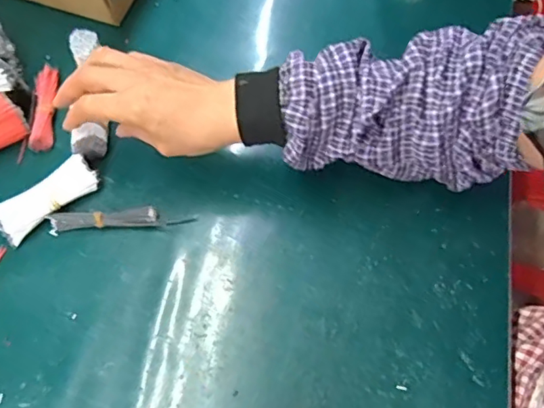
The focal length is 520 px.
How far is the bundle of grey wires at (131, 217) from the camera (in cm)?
44.4
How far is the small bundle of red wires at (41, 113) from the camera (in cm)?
49.5
